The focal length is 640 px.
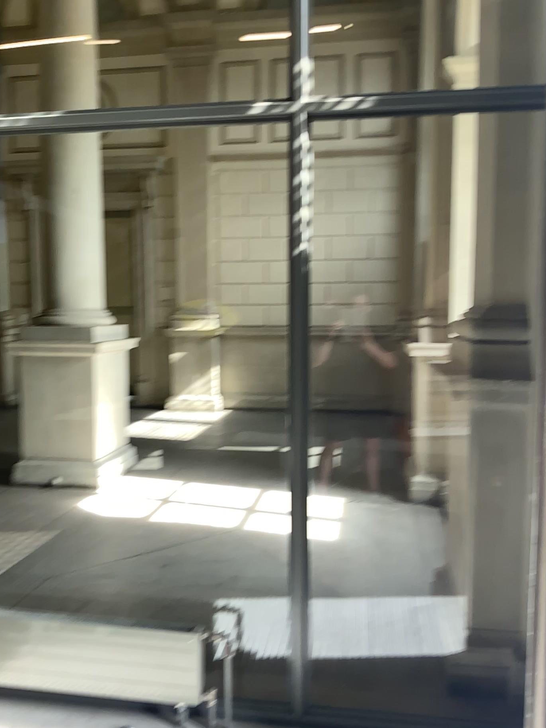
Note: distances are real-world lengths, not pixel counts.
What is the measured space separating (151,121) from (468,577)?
7.36 ft

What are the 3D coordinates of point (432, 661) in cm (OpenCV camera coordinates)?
(71, 133, 286)

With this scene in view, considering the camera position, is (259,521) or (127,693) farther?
(259,521)

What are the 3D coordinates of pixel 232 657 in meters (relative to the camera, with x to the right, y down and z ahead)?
(-0.19, 1.34, 2.92)

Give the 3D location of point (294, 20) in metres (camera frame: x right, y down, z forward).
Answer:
(0.08, -1.24, 2.28)

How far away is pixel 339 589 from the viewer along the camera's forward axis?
11.8 ft

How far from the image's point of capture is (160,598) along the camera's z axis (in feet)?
11.5

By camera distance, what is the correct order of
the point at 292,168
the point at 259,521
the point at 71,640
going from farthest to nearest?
the point at 259,521 > the point at 71,640 > the point at 292,168

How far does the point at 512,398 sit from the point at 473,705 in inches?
47.6

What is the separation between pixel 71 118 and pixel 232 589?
2553 mm

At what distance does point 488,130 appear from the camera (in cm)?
298

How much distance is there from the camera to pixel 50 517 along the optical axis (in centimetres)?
475

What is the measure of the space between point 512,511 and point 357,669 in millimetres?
968

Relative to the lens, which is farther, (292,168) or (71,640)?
(71,640)

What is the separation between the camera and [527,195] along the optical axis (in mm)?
2523

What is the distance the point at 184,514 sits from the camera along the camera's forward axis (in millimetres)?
4807

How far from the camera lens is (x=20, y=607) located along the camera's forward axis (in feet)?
11.3

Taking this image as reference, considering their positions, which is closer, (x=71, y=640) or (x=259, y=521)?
(x=71, y=640)

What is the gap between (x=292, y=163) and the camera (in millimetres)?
2307

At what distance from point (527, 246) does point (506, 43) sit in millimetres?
933

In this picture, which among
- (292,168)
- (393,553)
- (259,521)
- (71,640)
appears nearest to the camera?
(292,168)

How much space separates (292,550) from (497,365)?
1.46 metres

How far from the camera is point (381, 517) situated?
489 cm
